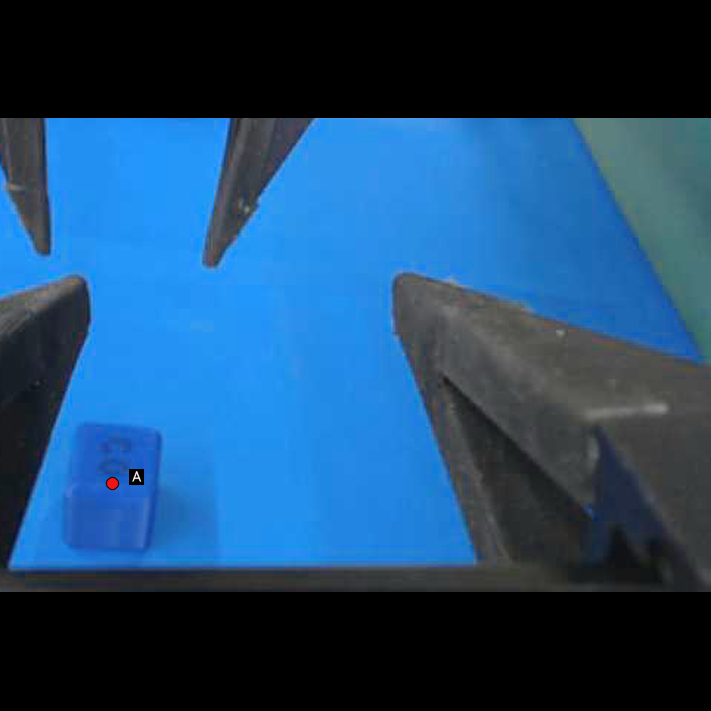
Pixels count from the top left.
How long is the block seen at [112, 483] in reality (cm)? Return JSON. {"answer_cm": 5.3}
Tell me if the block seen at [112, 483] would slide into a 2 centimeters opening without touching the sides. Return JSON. {"answer": false}
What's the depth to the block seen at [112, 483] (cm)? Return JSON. {"answer_cm": 39.5}
